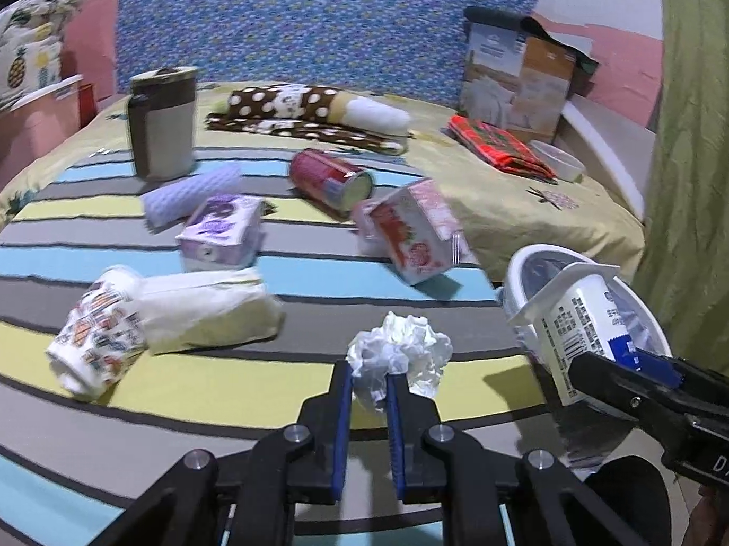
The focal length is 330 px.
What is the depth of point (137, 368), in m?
0.16
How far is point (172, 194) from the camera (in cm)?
25.5
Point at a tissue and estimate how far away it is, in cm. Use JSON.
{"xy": [404, 345], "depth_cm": 12.0}
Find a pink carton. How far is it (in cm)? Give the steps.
Pixel: (419, 230)
Endpoints: (397, 189), (441, 272)
Span in the image = √((441 - 397)² + (272 - 189)²) = 94 px
True span ≈ 7.0 cm
Distance from the camera = focal length × true span / span in the image = 330 × 7.0 / 94 = 24.6 cm
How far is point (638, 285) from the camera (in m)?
0.76
